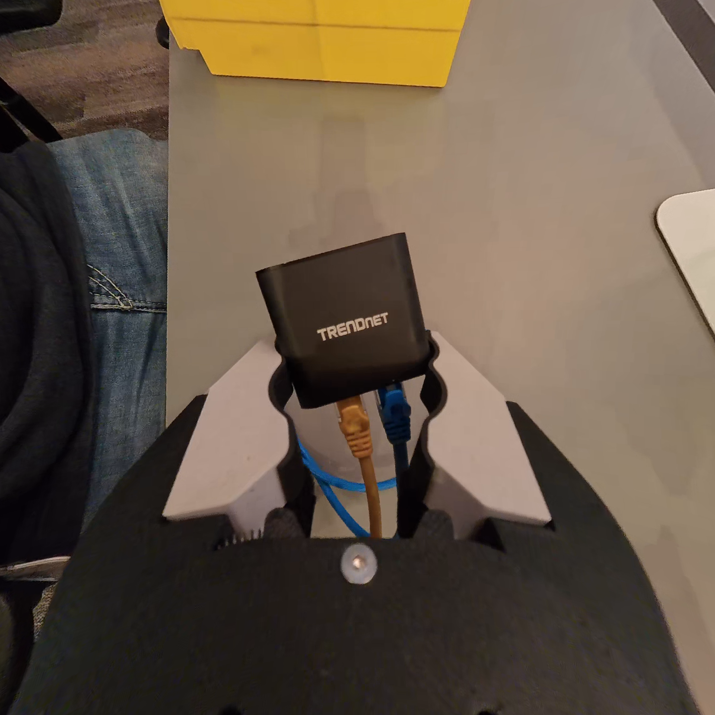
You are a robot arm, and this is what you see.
<question>Say whether point x=548, y=478 sits closer to the lens than point x=424, y=88 does.
A. No B. Yes</question>
<answer>B</answer>
<question>How far away does point x=117, y=93 sit from the point where this was shot?
A. 34 cm B. 68 cm C. 136 cm D. 272 cm</question>
<answer>C</answer>
<question>How much more depth does point x=194, y=192 have than point x=269, y=412?
A. 22 cm B. 6 cm C. 12 cm</question>
<answer>A</answer>
<question>Depth of point x=331, y=343 from the viewer?
A. 10 cm B. 19 cm</question>
<answer>A</answer>
